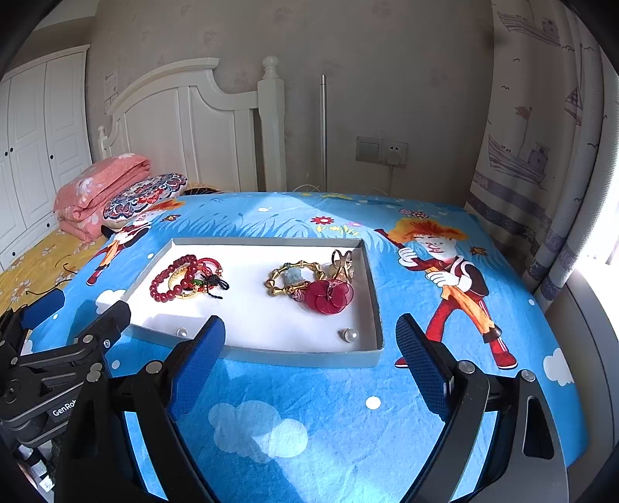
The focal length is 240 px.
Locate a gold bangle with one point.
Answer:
[173, 278]

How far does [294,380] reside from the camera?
192 millimetres

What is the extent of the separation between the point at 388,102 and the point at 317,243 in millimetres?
636

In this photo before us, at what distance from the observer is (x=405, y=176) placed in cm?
76.5

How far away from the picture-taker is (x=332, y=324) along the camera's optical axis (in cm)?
24.2

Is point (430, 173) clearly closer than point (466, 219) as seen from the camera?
No

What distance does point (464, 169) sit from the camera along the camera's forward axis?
0.67 m

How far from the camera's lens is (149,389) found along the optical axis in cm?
5.5

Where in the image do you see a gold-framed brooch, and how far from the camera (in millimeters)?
(295,277), 284 millimeters

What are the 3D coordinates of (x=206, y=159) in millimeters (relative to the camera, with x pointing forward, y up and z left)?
(936, 431, 472)

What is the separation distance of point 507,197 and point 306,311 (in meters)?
0.50

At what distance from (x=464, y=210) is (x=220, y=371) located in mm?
602

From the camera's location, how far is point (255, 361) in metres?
0.20

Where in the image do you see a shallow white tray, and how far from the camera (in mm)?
(309, 357), 187 mm

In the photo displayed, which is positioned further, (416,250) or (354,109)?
(354,109)

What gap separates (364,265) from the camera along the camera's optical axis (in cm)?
29.9

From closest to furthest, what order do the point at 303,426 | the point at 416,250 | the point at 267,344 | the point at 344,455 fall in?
the point at 344,455
the point at 303,426
the point at 267,344
the point at 416,250

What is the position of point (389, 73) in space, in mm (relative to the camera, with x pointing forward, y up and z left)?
(586, 598, -255)

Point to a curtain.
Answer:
(542, 154)

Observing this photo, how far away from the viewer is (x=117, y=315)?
0.374 feet

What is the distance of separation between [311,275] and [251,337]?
0.373 feet
